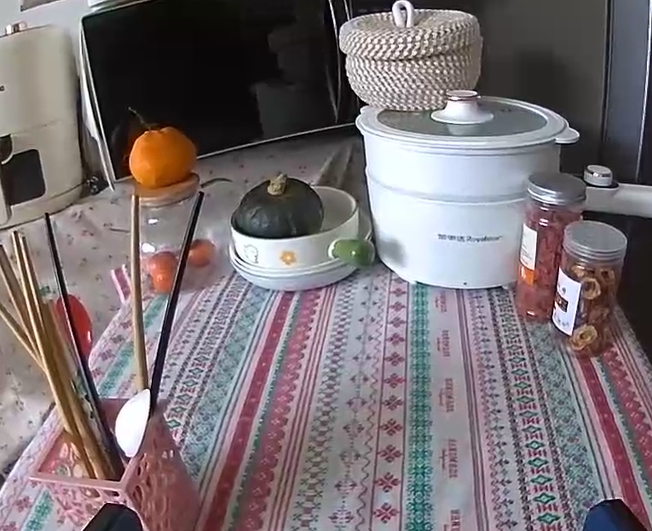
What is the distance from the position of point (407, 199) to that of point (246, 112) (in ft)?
1.026

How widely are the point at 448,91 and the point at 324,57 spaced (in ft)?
0.806

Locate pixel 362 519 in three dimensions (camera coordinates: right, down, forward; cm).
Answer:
(2.4, 17.3, 33.0)

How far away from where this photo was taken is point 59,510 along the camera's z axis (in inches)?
14.00

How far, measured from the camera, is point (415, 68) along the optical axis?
1.759ft

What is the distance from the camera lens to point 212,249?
67.7 centimetres

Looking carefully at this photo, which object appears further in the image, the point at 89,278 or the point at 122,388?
the point at 89,278

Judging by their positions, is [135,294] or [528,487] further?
[528,487]

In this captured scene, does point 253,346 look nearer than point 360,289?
Yes

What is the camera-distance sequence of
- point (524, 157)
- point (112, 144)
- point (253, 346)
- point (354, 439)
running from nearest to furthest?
point (354, 439)
point (524, 157)
point (253, 346)
point (112, 144)

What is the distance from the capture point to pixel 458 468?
14.15 inches

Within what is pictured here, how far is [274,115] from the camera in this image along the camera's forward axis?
739 mm

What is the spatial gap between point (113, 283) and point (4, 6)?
1.910 feet

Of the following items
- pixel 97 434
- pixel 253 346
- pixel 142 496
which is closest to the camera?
pixel 142 496

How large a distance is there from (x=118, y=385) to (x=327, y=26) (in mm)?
547

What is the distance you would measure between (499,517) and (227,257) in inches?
18.78

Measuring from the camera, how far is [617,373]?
0.423 metres

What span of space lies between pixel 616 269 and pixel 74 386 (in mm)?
431

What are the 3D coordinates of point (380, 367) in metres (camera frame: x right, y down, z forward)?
(0.050, 0.093, 0.471)

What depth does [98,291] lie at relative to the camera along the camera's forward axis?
76.8 cm

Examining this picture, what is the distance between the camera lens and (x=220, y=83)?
0.686 meters

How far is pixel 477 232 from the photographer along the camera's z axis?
1.671 ft

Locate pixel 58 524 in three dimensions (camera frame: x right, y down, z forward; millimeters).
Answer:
(-219, 194, 342)
